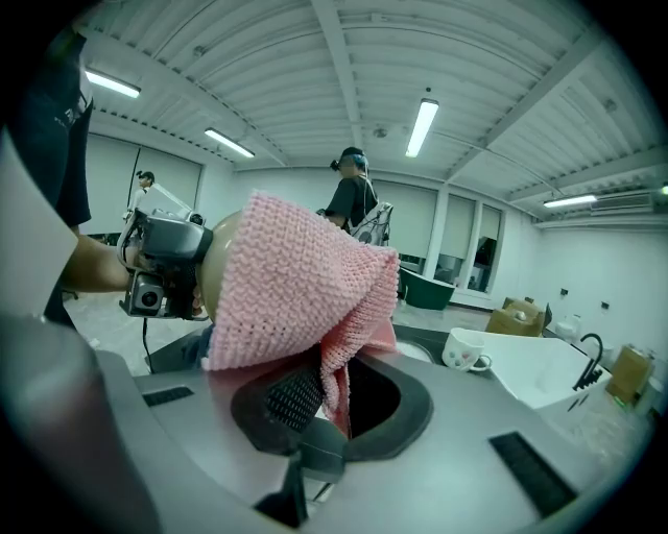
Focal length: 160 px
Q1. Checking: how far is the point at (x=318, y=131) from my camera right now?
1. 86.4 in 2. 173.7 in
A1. 1

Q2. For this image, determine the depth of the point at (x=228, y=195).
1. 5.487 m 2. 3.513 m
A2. 2

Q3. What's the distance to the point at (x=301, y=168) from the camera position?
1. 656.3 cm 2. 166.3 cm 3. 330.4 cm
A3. 3

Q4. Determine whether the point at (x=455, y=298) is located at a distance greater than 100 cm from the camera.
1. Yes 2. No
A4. 1

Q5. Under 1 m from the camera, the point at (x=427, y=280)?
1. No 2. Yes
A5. 1

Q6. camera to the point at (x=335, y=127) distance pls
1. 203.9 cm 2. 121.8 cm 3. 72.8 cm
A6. 1

